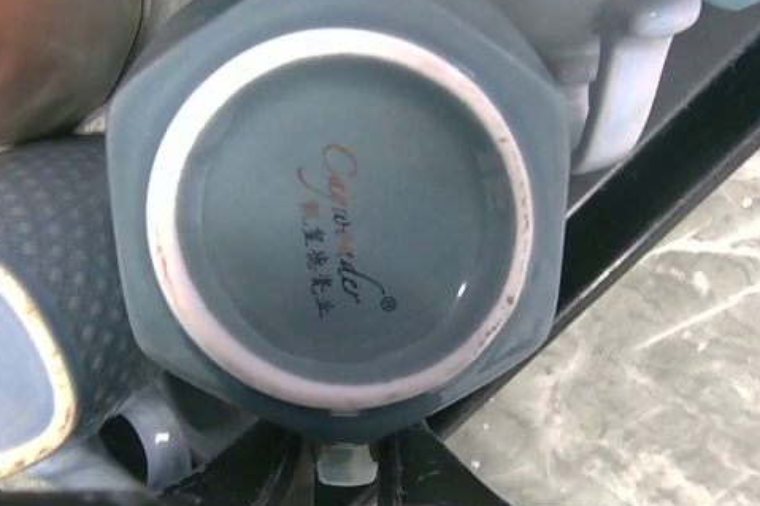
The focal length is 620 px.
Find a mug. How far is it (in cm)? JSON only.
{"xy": [338, 138], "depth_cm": 6.7}
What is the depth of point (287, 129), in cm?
6.7
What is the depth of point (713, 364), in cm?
21.8
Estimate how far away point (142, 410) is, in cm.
17.4
